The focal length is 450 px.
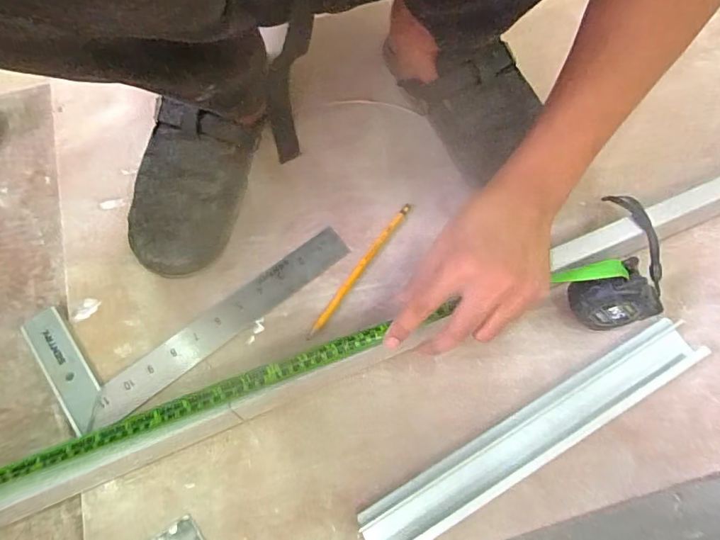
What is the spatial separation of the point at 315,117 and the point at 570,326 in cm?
35.6

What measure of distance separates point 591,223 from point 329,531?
0.394 meters

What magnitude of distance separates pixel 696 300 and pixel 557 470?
21.9 centimetres

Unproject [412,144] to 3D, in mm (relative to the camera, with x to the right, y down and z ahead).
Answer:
(59, -143, 512)

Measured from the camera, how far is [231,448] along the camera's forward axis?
1.352ft

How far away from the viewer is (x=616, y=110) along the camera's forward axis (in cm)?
31.2

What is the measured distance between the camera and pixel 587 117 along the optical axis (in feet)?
1.036

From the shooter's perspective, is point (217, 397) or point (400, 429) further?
point (400, 429)

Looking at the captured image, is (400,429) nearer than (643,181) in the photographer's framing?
Yes

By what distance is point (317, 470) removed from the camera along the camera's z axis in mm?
406

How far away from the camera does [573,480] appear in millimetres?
399

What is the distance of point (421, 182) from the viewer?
1.611 ft

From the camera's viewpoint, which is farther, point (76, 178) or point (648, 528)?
point (76, 178)

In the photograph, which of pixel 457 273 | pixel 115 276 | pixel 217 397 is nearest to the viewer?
pixel 457 273

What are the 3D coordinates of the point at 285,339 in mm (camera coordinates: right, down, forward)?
(-73, 68, 444)

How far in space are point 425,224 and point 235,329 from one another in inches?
8.74

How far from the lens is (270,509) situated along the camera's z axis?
0.396m

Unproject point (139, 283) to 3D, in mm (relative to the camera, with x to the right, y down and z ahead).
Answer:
(-227, 14, 467)

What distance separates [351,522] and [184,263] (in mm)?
280

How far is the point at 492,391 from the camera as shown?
1.391ft

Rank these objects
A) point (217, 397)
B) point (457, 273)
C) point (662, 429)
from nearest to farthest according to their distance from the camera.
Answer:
point (457, 273)
point (217, 397)
point (662, 429)

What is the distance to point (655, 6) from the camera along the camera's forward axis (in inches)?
11.10

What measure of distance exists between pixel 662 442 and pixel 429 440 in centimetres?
20.9
